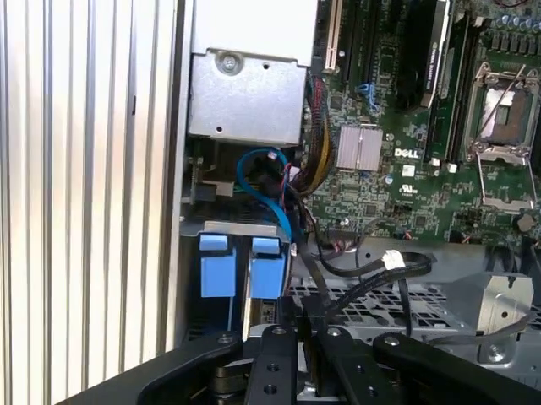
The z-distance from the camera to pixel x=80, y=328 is 36.5 cm.
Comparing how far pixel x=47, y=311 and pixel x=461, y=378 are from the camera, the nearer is pixel x=461, y=378.
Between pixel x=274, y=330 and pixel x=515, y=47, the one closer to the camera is pixel x=274, y=330.
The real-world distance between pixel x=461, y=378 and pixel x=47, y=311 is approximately 40.3 cm.
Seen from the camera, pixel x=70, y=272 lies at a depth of 35.4 cm.
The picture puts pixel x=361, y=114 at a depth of 33.5 cm.
